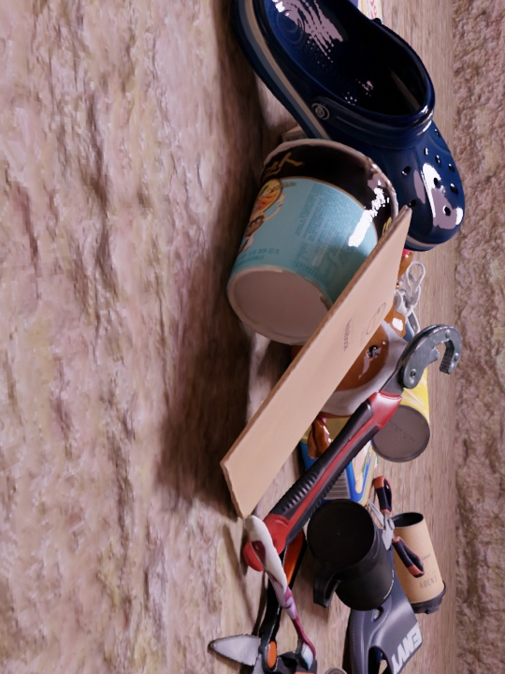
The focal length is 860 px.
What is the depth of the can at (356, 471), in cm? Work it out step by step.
Edge pixels: (337, 418), (337, 499)
Real size ≈ 7.8 cm
Size in the image = 499 - 418 = 81 px
Distance from the camera = focal length * real size / size in the image = 860 * 7.8 / 81 = 82.8 cm
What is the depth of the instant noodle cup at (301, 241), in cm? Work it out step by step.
Edge pixels: (354, 149), (243, 323)
Real size ≈ 14.8 cm
Size in the image = sqrt((354 - 243)^2 + (323 - 149)^2) = 206 px
Distance from the camera = focal length * real size / size in the image = 860 * 14.8 / 206 = 61.8 cm
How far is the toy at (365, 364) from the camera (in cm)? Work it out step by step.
Edge pixels: (421, 264), (316, 458)
Real size ≈ 20.0 cm
Size in the image = sqrt((421 - 316)^2 + (458 - 264)^2) = 221 px
Distance from the camera = focal length * real size / size in the image = 860 * 20.0 / 221 = 77.8 cm
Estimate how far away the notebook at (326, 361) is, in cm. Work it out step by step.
Edge pixels: (409, 222), (227, 486)
Real size ≈ 22.0 cm
Size in the image = sqrt((409 - 227)^2 + (486 - 222)^2) = 321 px
Distance from the camera = focal length * real size / size in the image = 860 * 22.0 / 321 = 58.9 cm
